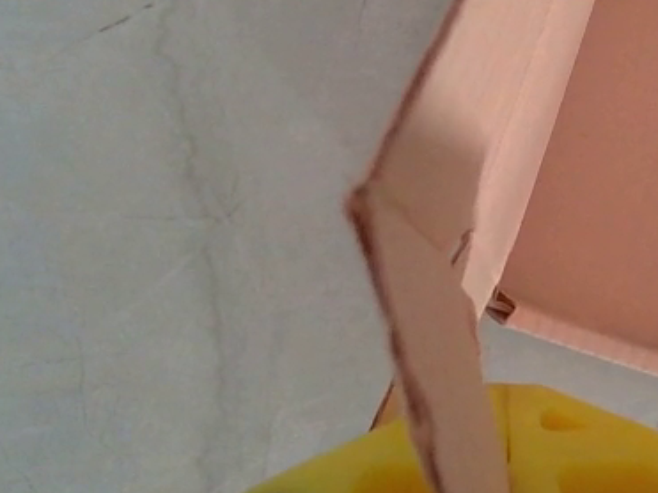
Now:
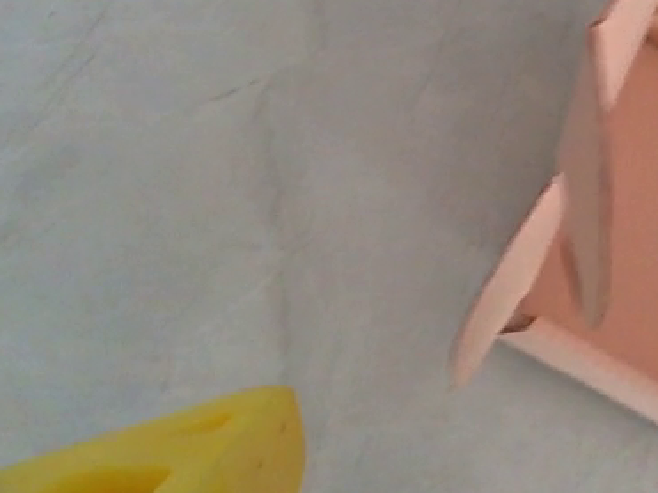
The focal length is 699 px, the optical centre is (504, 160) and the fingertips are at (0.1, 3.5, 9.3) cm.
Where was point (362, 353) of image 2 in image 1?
[312, 336]
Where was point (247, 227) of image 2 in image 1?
[158, 192]
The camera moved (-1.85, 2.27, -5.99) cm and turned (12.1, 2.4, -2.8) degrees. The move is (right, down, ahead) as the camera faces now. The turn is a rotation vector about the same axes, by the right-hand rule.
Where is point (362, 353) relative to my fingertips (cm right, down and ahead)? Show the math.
Same point in image 1: (312, 336)
Lens distortion: small
Corrected for the turn = (312, 336) rotated by (-12.1, -2.4, 2.8) degrees = (250, 496)
Parallax in y = 496 − 353 = 143 px
Pixels from centre = 496 − 160 = 336 px
Depth = (focal length × move down − pixels from centre × move ahead) ÷ parallax = (699 × 2.27 − 336 × (-5.99)) ÷ 143 = (1586.73 − (-2012.64)) ÷ 143 = 3599.37 ÷ 143 = 25.2 cm
Right of the camera = (x − centre x) × depth ÷ focal length = (362 − 504) × 25.2 ÷ 699 = -5.1 cm
Down from the camera = (y − centre y) × depth ÷ focal length = (353 − 160) × 25.2 ÷ 699 = 7.0 cm
From the fingertips = (right, down, depth) − fingertips = (-5.1, 7.0, 25.2) − (0.1, 3.5, 9.3) = (-5.2, 3.5, 15.9) cm
Between the fingers? no
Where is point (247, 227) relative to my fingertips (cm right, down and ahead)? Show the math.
Same point in image 1: (158, 192)
Lens distortion: small
Corrected for the turn = (158, 192) rotated by (-12.1, -2.4, 2.8) degrees = (104, 327)
Parallax in x = 104 − 247 = -143 px
Pixels from centre = 104 − 504 = -400 px
Depth = (focal length × move right − pixels from centre × move ahead) ÷ parallax = (699 × (-1.85) − (-400) × (-5.99)) ÷ (-143) = (-1293.15 − 2396) ÷ (-143) = -3689.15 ÷ (-143) = 25.8 cm
Right of the camera = (x − centre x) × depth ÷ focal length = (247 − 504) × 25.8 ÷ 699 = -9.5 cm
Down from the camera = (y − centre y) × depth ÷ focal length = (227 − 160) × 25.8 ÷ 699 = 2.5 cm
From the fingertips = (right, down, depth) − fingertips = (-9.5, 2.5, 25.8) − (0.1, 3.5, 9.3) = (-9.6, -1.0, 16.5) cm
Between the fingers? no
